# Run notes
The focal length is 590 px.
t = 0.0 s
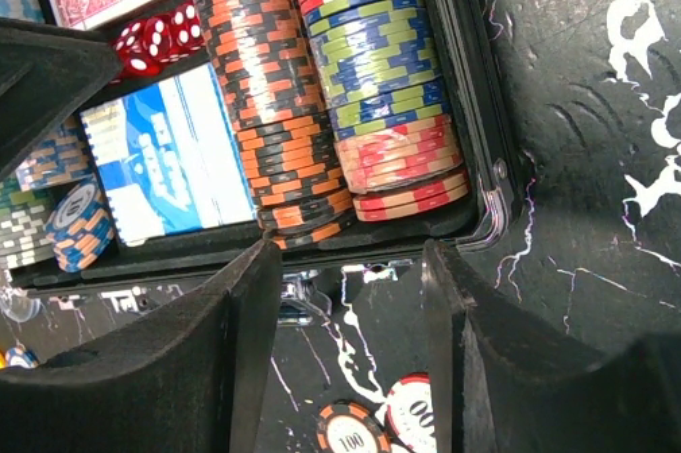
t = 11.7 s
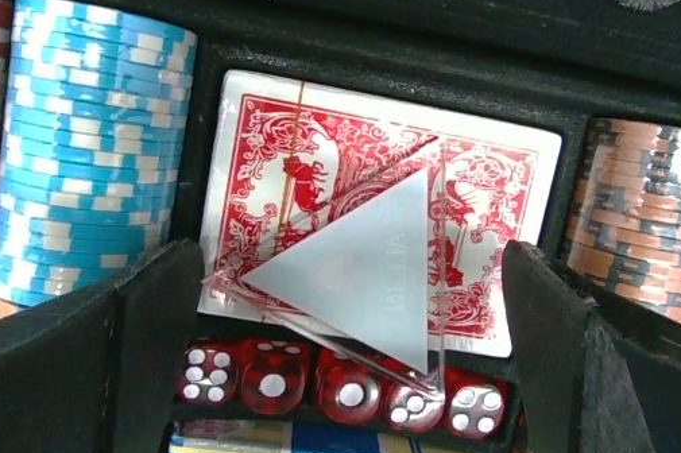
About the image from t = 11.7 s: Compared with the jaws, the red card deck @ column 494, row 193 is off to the right.
